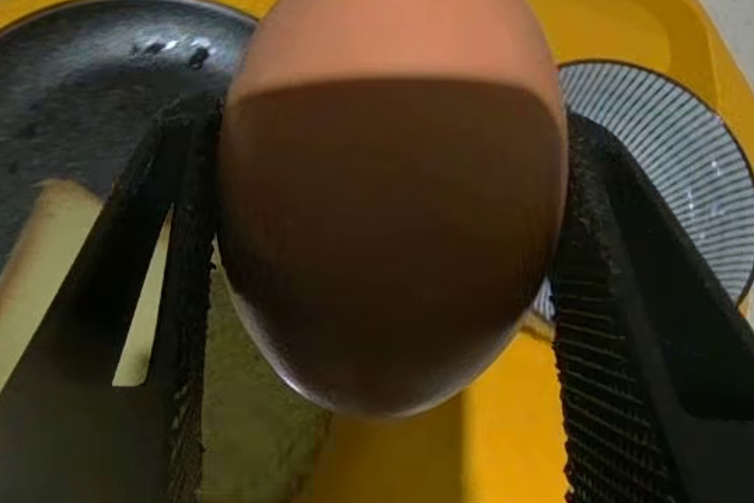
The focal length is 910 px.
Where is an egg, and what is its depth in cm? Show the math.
Pixel: (393, 160)
Endpoints: (220, 173), (568, 173)
Span in pixels = 568 − 220 = 348 px
Physical span ≈ 4.2 cm
Depth = focal length × physical span / span in pixels = 910 × 4.2 / 348 = 11.0 cm
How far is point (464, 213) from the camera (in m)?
0.10
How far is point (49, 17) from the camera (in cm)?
36.5
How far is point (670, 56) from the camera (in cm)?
40.3
